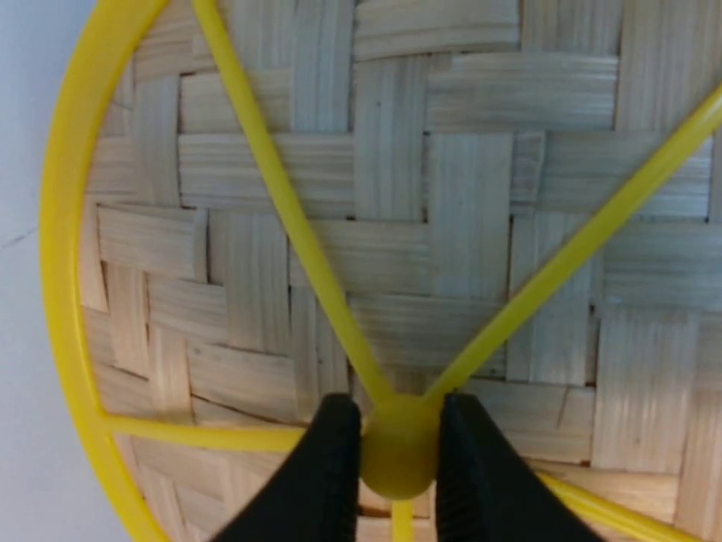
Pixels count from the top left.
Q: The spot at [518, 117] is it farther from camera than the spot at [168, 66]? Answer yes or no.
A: No
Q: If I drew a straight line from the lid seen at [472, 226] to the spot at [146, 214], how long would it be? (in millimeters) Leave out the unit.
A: 67
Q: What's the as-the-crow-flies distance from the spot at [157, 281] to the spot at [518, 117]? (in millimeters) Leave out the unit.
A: 78
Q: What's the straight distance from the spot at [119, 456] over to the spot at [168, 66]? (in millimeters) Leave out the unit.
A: 85
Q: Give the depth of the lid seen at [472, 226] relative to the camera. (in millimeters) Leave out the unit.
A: 110
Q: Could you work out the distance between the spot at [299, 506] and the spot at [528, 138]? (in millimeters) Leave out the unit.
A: 62
